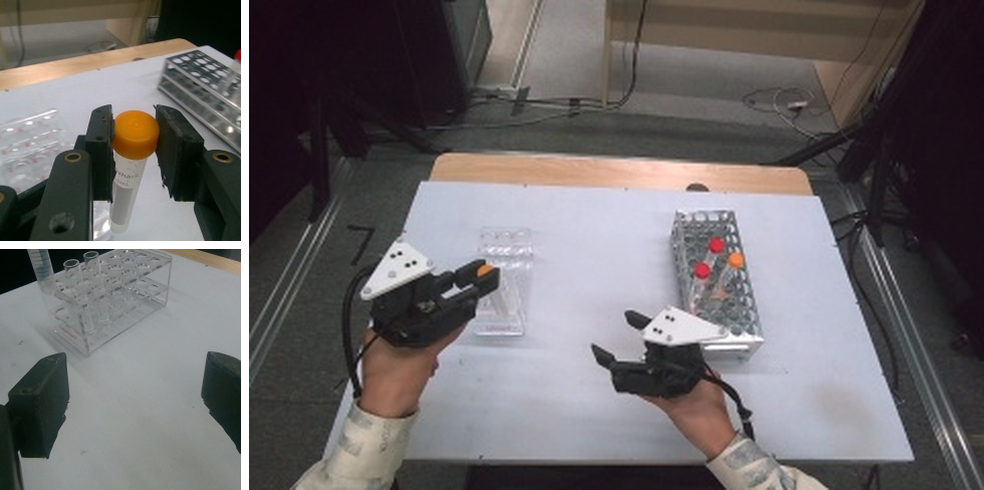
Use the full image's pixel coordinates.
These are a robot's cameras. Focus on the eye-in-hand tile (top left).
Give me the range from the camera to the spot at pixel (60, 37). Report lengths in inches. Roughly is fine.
Somewhere near 81 in.
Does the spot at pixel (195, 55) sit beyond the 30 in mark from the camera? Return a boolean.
False
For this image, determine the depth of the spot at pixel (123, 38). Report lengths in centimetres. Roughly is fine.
Close to 204 cm.
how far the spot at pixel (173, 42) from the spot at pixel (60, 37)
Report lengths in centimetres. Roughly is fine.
162 cm or so.
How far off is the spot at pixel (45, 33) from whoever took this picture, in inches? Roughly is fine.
Close to 81 in.
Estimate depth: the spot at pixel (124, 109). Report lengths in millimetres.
Close to 411 mm.
